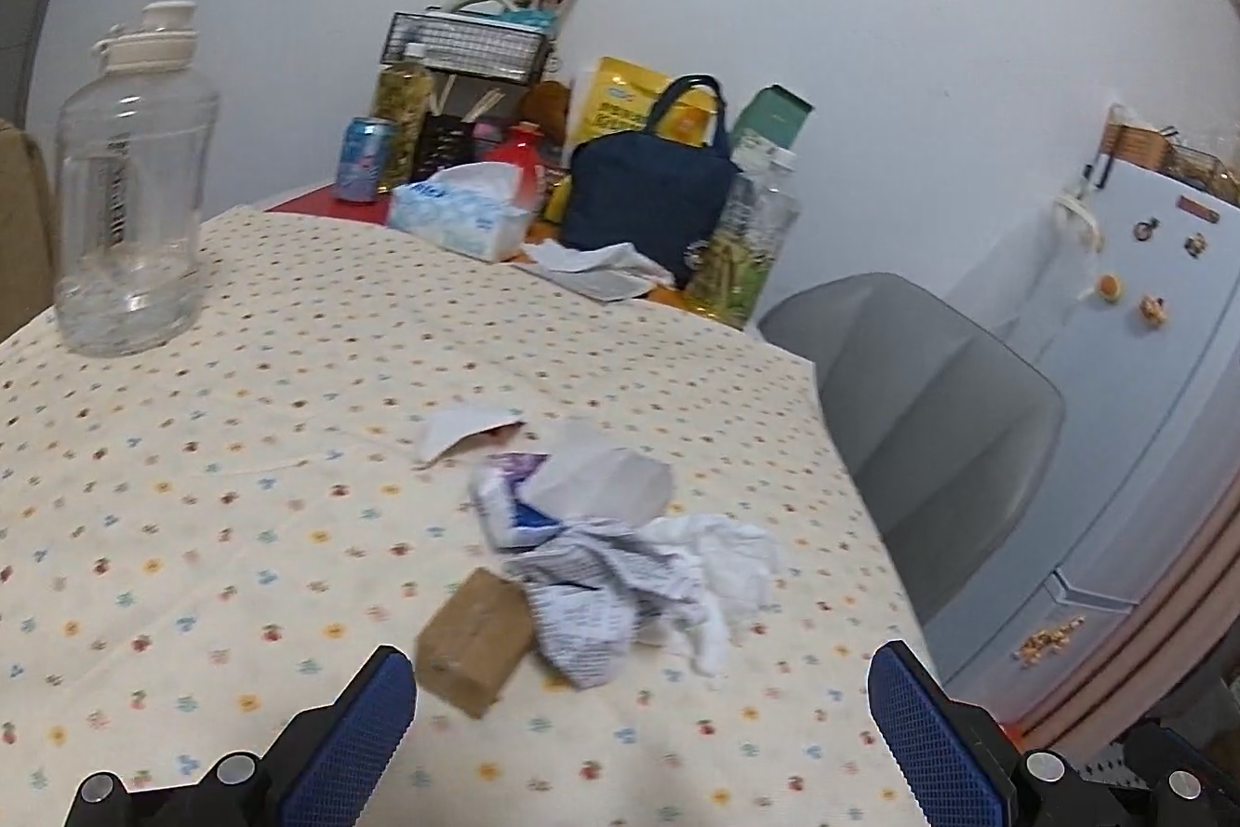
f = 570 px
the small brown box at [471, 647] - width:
33 mm.
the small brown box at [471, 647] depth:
183 mm.
